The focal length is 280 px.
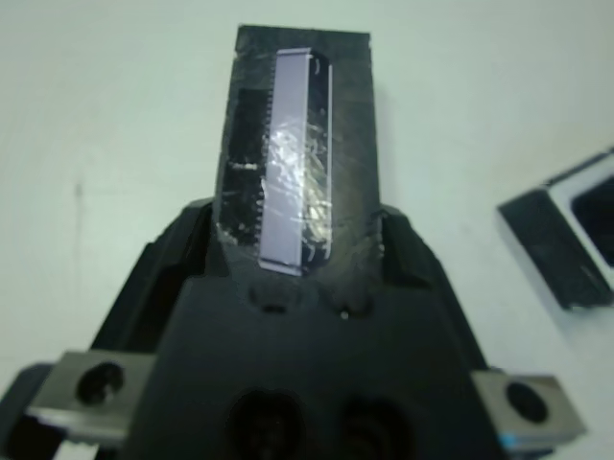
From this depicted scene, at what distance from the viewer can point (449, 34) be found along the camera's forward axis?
5.69 inches

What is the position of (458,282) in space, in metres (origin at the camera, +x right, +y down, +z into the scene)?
(0.067, 0.020, 0.114)

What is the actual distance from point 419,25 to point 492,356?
0.524 ft

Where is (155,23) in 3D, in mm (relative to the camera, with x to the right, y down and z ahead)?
(-66, -100, 134)

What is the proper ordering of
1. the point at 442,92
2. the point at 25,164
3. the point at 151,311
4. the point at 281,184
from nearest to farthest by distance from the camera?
1. the point at 151,311
2. the point at 281,184
3. the point at 25,164
4. the point at 442,92

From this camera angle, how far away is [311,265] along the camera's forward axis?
0.259 feet

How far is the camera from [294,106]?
9.4 cm

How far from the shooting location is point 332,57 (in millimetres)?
99

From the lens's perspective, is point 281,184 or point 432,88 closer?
point 281,184

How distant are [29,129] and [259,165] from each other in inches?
4.25

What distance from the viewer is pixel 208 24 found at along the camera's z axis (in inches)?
5.36

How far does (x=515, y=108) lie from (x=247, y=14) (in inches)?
5.50

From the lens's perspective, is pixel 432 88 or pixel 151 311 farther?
pixel 432 88

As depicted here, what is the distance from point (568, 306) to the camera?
4.16 inches

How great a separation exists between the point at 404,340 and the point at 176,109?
0.126 m

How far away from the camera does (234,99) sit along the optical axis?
0.096 m

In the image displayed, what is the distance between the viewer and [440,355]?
4.7 cm

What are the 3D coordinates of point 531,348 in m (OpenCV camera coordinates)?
(0.094, 0.046, 0.110)

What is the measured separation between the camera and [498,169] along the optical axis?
12.8 cm

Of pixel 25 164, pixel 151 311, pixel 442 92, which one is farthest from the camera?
pixel 442 92

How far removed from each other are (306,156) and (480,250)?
8.6 centimetres

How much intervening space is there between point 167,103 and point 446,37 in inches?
5.62

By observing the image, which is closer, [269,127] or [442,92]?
[269,127]
